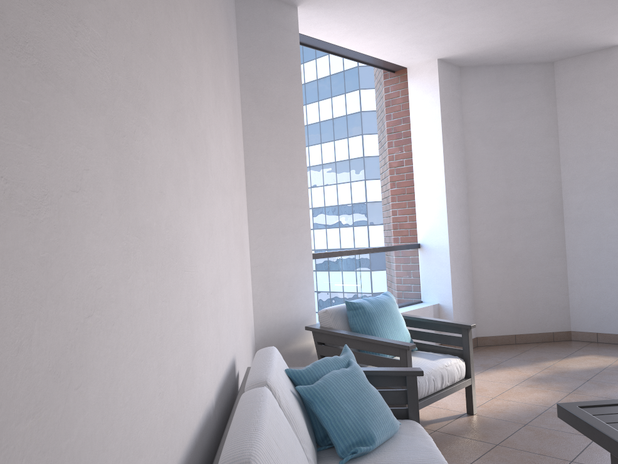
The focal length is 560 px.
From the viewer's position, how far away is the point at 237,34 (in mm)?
3599

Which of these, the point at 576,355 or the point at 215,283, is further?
the point at 576,355

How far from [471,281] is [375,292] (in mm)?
1226

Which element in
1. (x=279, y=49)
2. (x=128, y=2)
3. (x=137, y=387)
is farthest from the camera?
(x=279, y=49)

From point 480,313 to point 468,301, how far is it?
0.74 ft

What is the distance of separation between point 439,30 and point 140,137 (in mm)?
4127

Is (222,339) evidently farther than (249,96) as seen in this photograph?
No

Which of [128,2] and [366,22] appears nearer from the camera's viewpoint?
[128,2]

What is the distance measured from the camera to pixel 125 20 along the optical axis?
1046 mm

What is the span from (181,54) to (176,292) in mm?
706

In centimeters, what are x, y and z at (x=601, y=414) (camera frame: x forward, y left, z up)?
(220, -116, -72)

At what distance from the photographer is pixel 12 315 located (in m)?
0.57

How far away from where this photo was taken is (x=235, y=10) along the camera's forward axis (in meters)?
3.60

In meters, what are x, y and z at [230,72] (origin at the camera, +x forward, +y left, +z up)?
(3.01, 0.43, 0.86)

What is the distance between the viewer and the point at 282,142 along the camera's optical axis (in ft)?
12.6

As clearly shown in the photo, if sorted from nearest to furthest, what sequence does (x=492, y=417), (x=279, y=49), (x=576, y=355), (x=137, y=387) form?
1. (x=137, y=387)
2. (x=492, y=417)
3. (x=279, y=49)
4. (x=576, y=355)

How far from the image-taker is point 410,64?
5587 millimetres

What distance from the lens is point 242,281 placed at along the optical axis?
3.01m

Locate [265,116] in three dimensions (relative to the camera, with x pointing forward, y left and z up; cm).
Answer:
(374, 29, 78)

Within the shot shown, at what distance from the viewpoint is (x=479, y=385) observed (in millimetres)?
4344

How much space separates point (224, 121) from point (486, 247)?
394 cm

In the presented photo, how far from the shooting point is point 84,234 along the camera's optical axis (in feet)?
2.54

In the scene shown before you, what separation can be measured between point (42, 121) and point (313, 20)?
12.9ft
